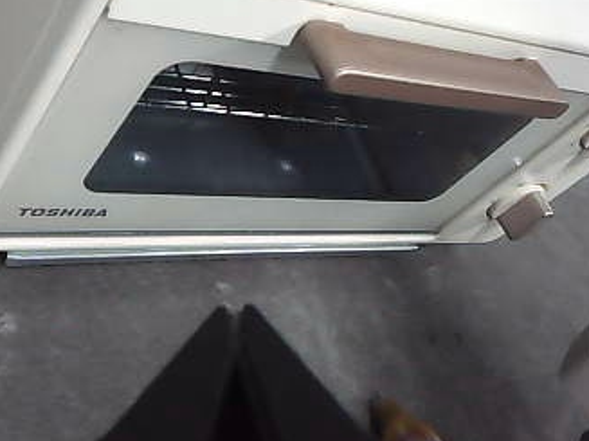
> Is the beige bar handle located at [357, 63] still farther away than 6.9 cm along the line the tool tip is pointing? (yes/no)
yes
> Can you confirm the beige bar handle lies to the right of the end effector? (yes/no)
yes
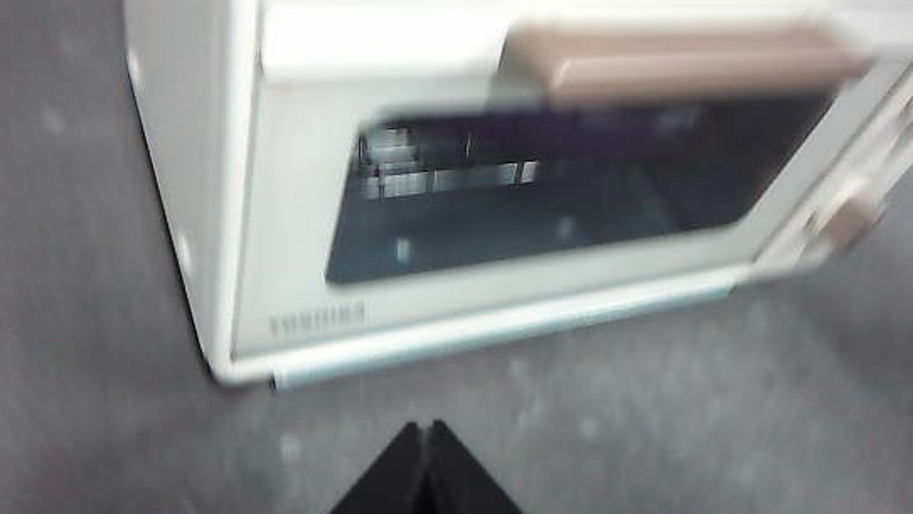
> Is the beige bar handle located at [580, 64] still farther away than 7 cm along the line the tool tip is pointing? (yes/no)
yes
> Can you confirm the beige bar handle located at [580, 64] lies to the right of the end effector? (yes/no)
yes
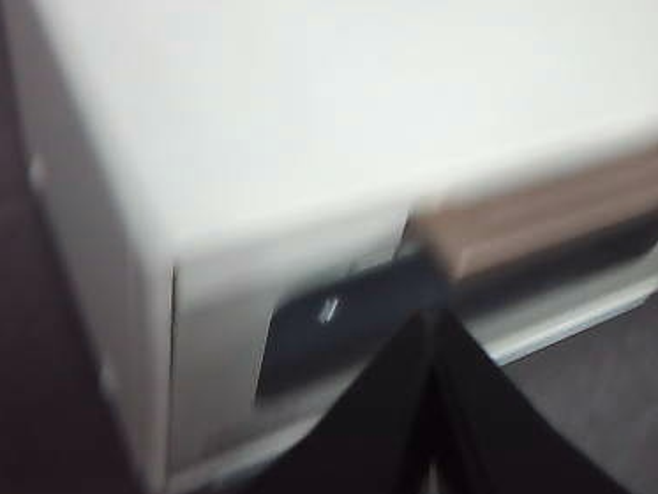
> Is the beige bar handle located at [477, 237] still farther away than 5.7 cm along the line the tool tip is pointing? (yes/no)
yes
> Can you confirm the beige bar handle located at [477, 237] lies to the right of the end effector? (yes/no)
yes
